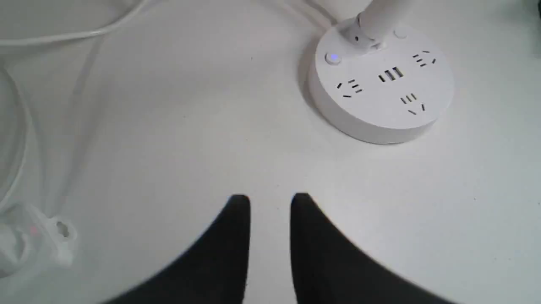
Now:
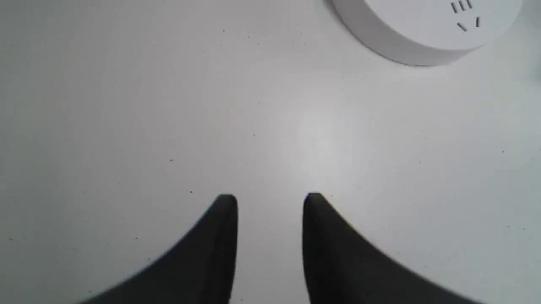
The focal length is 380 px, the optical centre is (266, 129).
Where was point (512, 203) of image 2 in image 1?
[493, 238]
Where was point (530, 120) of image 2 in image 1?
[491, 172]
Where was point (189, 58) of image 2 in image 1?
[224, 161]
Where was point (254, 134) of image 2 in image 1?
[277, 208]
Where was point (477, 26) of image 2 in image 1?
[424, 110]
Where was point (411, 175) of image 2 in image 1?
[404, 225]
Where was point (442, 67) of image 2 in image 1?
[410, 142]
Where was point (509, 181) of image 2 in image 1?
[485, 221]
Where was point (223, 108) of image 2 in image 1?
[252, 192]
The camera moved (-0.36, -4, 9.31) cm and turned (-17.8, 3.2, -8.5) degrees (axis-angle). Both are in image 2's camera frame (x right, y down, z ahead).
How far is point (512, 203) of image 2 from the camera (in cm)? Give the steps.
Match in image 1: (493, 238)
Lens distortion: small
Corrected for the turn = (493, 238) rotated by (17.8, -3.2, 8.5) degrees = (446, 144)
Parallax in x = 446 - 512 = -66 px
Pixels from centre = 446 - 266 = 180 px
Depth = (focal length * move right - pixels from centre * move ahead) / parallax = (380 * (-0.36) - 180 * 9.31) / (-66) = (-136.8 - 1675.8) / (-66) = -1812.6 / (-66) = 27.5 cm
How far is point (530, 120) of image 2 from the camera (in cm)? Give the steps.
Match in image 1: (491, 172)
Lens distortion: small
Corrected for the turn = (491, 172) rotated by (17.8, -3.2, 8.5) degrees = (463, 84)
Parallax in x = 463 - 530 = -67 px
Pixels from centre = 463 - 266 = 197 px
Depth = (focal length * move right - pixels from centre * move ahead) / parallax = (380 * (-0.36) - 197 * 9.31) / (-67) = (-136.8 - 1834.07) / (-67) = -1970.87 / (-67) = 29.4 cm
